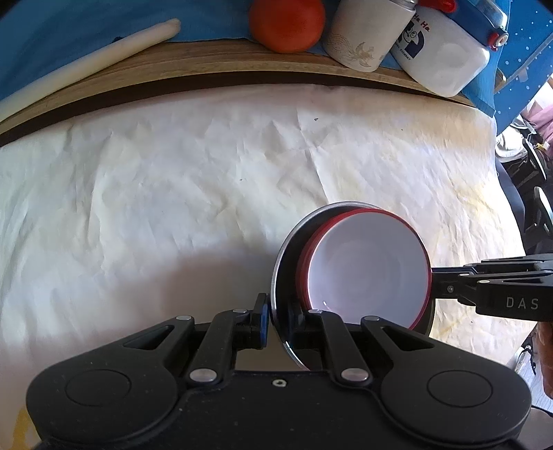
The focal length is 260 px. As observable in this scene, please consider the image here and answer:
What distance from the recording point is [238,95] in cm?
24.3

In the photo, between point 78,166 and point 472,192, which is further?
point 472,192

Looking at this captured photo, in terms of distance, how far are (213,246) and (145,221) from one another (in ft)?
0.20

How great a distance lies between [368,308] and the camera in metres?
0.15

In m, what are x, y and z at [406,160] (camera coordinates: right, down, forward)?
(0.155, -0.095, 0.278)

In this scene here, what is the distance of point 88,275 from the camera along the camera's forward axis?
165 millimetres

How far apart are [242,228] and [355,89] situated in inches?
8.80

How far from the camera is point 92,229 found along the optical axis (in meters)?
0.18

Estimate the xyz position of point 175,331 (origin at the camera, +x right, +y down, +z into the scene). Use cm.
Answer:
(-3.8, 3.4, 8.4)

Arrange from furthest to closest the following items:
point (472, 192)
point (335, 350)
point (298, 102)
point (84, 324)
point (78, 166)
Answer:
point (472, 192), point (298, 102), point (78, 166), point (84, 324), point (335, 350)

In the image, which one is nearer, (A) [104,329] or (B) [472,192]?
(A) [104,329]

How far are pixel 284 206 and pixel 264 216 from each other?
20 mm

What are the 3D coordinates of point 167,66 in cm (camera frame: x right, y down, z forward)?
(-9.8, -14.9, 17.2)

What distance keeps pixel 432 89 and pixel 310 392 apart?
0.34 metres

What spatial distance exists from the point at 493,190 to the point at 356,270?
356 millimetres

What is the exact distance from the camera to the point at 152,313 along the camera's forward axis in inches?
6.73

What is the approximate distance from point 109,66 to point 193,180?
0.14 m

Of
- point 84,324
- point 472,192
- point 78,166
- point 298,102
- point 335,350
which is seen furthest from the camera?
point 472,192

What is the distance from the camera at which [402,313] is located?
151 mm

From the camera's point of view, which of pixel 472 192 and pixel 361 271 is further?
pixel 472 192

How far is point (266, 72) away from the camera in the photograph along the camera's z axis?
232mm

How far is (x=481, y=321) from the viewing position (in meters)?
0.22

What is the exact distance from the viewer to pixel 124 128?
0.688 ft
